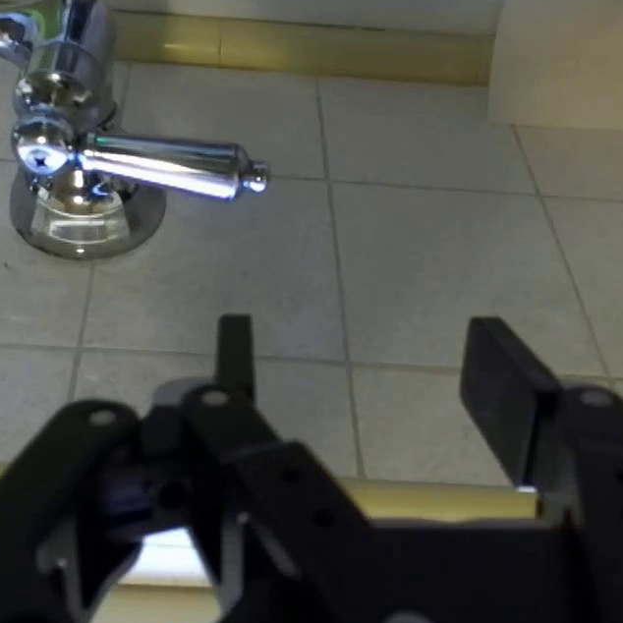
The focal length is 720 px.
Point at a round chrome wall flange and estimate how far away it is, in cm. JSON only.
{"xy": [86, 215], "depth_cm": 31.8}
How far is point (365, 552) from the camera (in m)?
0.079
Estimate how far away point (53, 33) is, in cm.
25.8
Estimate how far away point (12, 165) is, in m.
0.356
